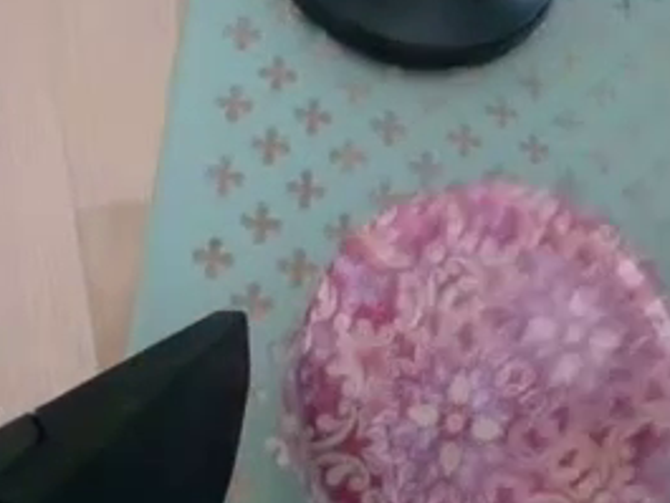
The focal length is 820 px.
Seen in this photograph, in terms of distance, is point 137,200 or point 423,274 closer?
point 423,274

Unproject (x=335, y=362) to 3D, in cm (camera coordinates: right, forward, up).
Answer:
(0.0, 11.5, -1.5)

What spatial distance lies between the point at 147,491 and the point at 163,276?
75mm

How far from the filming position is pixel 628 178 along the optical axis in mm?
172

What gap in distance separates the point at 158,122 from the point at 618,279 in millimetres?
219

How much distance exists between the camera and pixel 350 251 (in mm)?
120

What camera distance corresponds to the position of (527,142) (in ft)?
0.558

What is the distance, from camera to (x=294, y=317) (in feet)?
0.501

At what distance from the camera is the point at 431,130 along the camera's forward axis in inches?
6.58

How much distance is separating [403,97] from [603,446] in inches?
3.31

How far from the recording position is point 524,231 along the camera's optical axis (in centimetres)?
12.1

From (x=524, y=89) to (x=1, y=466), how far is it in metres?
0.135

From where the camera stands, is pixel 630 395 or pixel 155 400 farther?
pixel 630 395

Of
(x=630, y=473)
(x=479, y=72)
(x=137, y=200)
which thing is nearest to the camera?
(x=630, y=473)

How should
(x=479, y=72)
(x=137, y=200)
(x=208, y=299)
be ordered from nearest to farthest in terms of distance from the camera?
(x=208, y=299), (x=479, y=72), (x=137, y=200)

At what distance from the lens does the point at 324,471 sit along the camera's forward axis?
0.112m

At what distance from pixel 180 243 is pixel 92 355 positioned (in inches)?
5.53

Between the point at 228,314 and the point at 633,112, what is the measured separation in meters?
0.114

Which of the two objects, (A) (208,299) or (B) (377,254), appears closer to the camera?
(B) (377,254)

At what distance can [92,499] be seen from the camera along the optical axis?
0.232 ft

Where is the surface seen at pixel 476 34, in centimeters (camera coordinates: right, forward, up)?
(3.0, 16.7, 4.5)

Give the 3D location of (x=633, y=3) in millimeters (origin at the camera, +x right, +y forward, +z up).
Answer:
(71, 186, 59)

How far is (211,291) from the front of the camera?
0.499 ft
